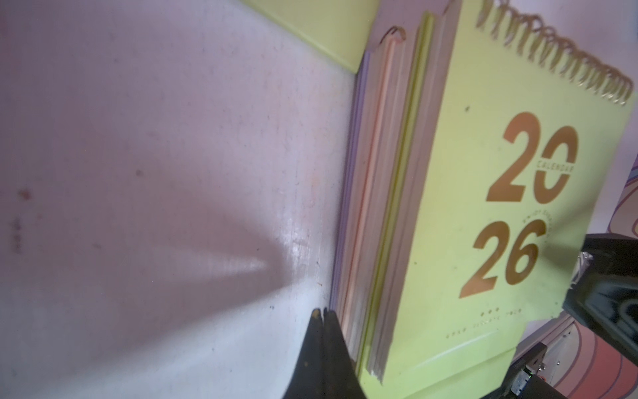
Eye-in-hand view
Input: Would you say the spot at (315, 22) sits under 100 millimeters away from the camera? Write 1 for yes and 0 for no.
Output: 1
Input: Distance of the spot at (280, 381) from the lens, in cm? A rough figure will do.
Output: It's roughly 12 centimeters from the lens.
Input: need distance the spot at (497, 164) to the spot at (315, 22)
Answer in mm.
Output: About 86 millimeters.
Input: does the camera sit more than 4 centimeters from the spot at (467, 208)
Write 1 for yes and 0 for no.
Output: 1
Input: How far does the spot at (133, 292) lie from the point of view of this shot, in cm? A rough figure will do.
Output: It's about 8 centimeters away.
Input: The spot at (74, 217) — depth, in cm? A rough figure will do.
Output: 7 centimeters, roughly.
